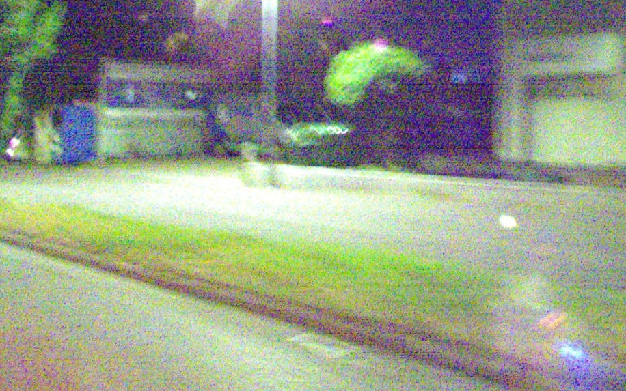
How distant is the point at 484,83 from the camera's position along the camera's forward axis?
54437 millimetres

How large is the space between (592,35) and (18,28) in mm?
15867

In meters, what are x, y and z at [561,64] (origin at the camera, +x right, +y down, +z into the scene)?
(8.00, -4.06, 20.95)

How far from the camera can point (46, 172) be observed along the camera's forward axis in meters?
26.3

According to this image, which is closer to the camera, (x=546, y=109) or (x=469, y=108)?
(x=546, y=109)

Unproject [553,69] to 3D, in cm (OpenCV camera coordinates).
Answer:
(783, -396, 2120)

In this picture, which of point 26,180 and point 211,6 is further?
point 211,6

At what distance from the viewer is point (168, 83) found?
28.6 meters

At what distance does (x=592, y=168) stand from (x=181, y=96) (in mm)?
16847

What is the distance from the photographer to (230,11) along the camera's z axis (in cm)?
3763

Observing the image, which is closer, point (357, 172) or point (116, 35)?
point (357, 172)

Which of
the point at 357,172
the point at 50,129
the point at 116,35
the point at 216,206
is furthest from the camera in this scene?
the point at 116,35

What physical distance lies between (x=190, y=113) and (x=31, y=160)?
6214 millimetres

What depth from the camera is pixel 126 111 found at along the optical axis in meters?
27.5

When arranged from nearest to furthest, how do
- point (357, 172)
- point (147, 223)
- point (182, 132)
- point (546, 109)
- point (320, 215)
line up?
point (147, 223) < point (320, 215) < point (357, 172) < point (546, 109) < point (182, 132)

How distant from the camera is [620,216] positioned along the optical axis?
985 centimetres

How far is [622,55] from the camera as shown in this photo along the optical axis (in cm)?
1942

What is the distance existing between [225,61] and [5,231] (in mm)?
26956

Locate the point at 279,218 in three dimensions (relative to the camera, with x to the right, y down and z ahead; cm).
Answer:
(-52, 34, 1135)

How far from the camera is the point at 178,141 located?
2960cm

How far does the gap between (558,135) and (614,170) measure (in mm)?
2289

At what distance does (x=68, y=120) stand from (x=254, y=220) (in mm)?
17502

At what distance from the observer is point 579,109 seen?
2095cm
